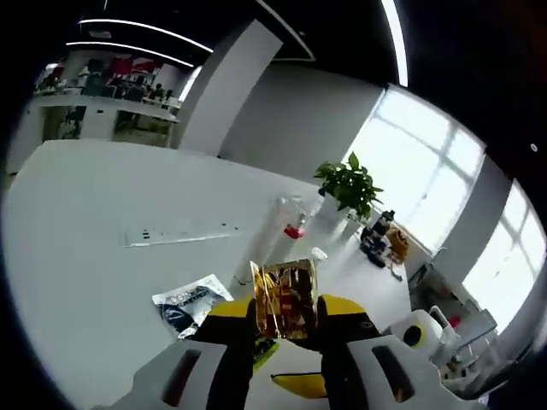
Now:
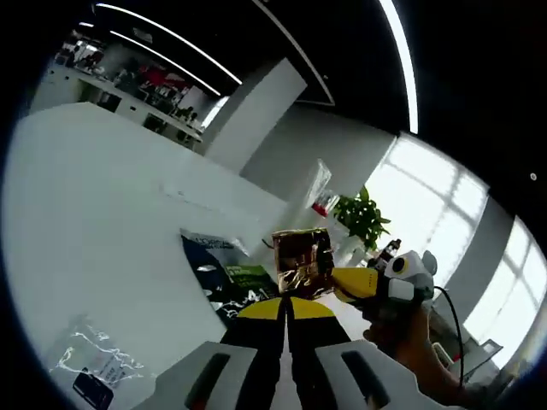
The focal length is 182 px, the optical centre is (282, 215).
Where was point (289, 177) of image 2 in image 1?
[274, 140]
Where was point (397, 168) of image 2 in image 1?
[386, 122]
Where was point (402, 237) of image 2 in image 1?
[401, 192]
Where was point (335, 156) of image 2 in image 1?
[319, 114]
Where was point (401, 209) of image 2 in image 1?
[396, 165]
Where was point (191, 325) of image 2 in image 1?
out of view
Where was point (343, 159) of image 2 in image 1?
[330, 116]
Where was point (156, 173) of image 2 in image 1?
[139, 222]
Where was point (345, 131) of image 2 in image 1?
[329, 87]
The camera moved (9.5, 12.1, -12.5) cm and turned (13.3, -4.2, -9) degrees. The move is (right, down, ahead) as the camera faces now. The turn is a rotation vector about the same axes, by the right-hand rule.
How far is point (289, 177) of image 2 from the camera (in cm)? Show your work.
Same point in image 1: (274, 140)
Lens distortion: small
Corrected for the turn = (274, 140) rotated by (-13.3, 4.2, 9) degrees = (295, 186)
Parallax in y = 186 - 177 = 9 px, too small to triangulate
Estimated depth ~ 281.8 cm
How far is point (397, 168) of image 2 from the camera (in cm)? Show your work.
Same point in image 1: (386, 122)
Lens distortion: too large to triangulate
Estimated depth ~ 207.4 cm
